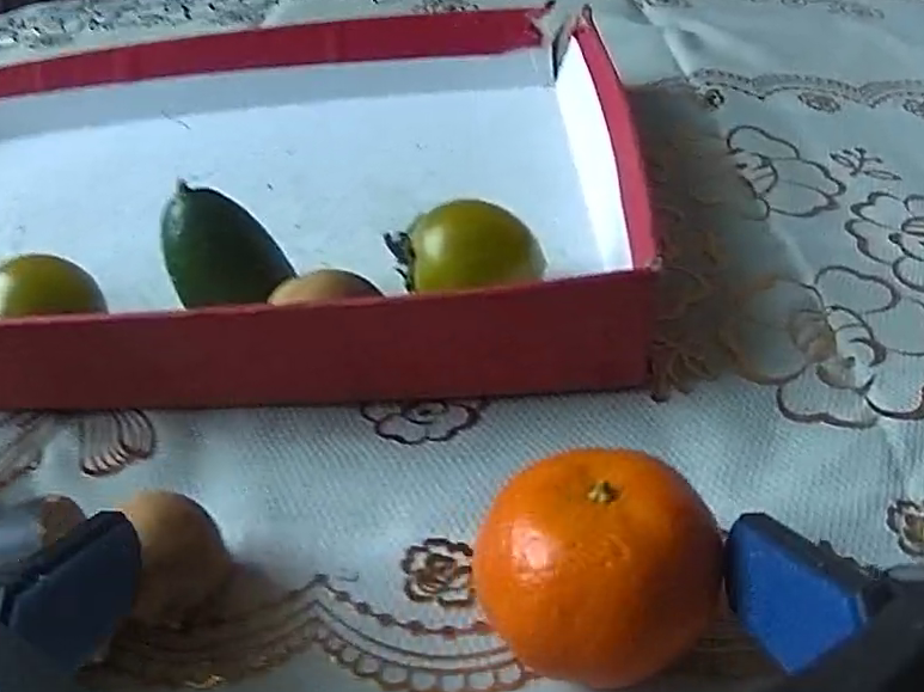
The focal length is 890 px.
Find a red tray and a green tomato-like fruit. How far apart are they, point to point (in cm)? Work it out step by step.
Red tray: pixel (147, 360), depth ~ 20.2 cm
Green tomato-like fruit: pixel (471, 246), depth ~ 21.9 cm
Difference across the image ~ 8.1 cm
Depth difference = 21.9 - 20.2 = 1.7 cm
Total distance = sqrt(difference across the image**2 + depth difference**2) = sqrt(8.1**2 + 1.7**2) = 8.3 cm
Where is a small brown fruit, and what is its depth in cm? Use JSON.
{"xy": [170, 557], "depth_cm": 15.8}
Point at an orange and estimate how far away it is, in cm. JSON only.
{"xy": [594, 563], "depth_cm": 12.9}
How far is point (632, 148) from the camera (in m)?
0.245
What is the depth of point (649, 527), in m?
0.130
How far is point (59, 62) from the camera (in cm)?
35.2
